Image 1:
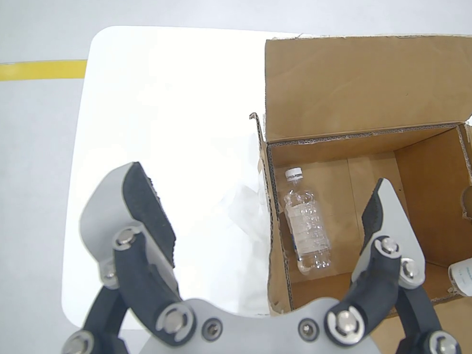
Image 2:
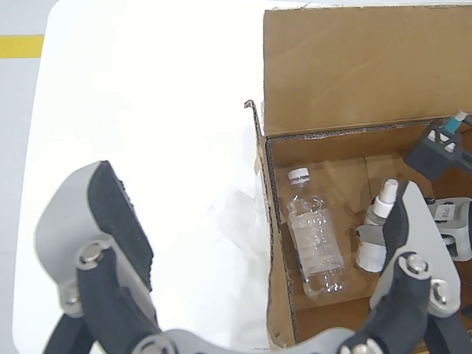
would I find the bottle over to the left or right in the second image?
right
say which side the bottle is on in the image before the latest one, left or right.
right
